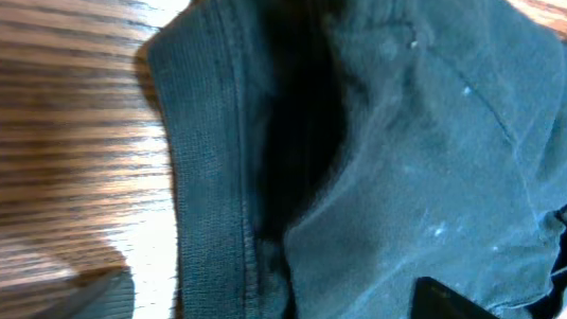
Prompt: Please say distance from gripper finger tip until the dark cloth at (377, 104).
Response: 5.7 centimetres

